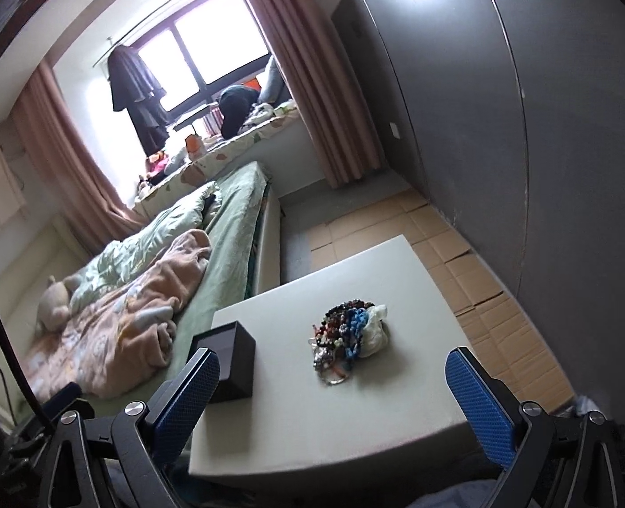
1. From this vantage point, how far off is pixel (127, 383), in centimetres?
47.8
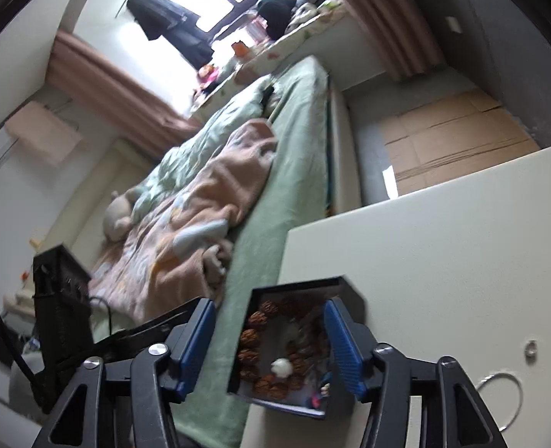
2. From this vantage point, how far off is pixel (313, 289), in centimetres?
20.4
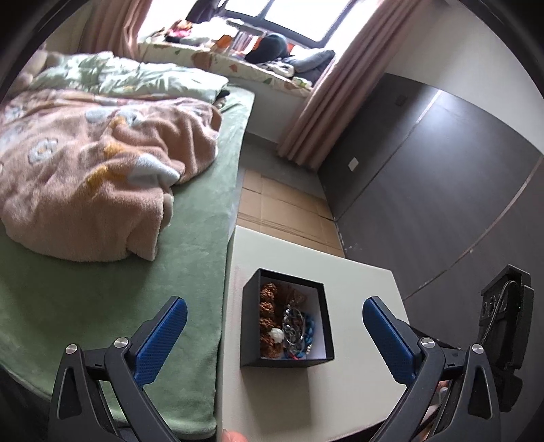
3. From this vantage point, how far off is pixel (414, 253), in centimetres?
78.9
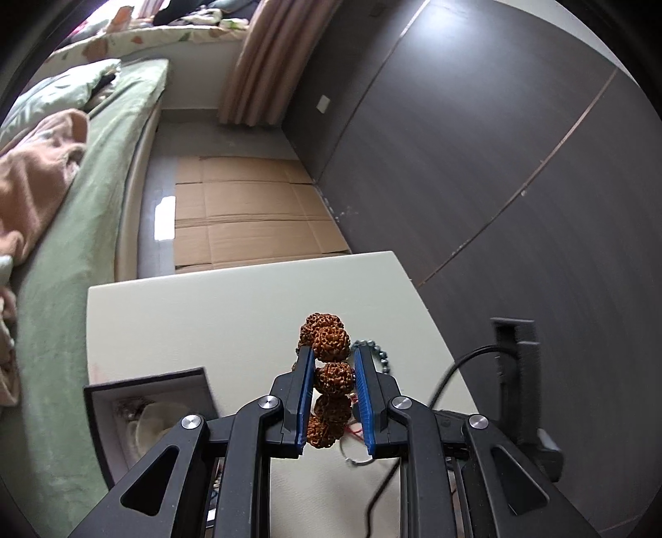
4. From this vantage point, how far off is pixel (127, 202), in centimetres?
44.3
